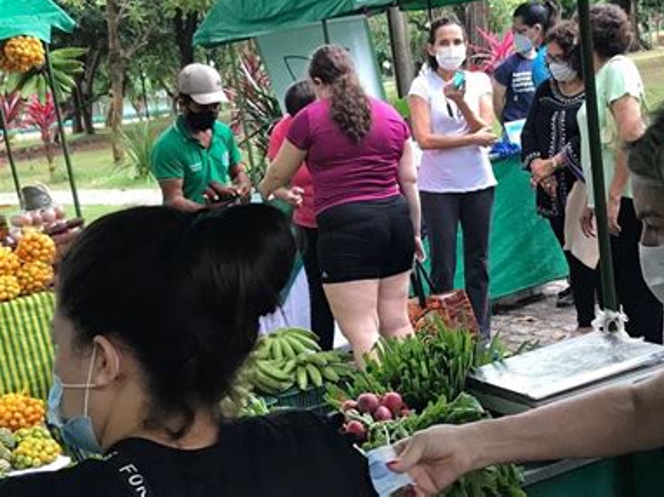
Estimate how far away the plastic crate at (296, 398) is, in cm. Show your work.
Edges: (263, 398), (325, 398)
Real size ≈ 22.4 cm
Size in the image = 325 − 263 = 62 px
Focal length ≈ 1010 px
Distance = focal length × real size ÷ size in the image = 1010 × 22.4 ÷ 62 = 364.9 cm
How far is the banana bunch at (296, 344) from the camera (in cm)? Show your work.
Edges: (266, 346), (315, 337)
Real size ≈ 19.1 cm
Size in the image = √((315 − 266)² + (346 − 337)²) = 50 px
Distance = focal length × real size ÷ size in the image = 1010 × 19.1 ÷ 50 = 385.8 cm
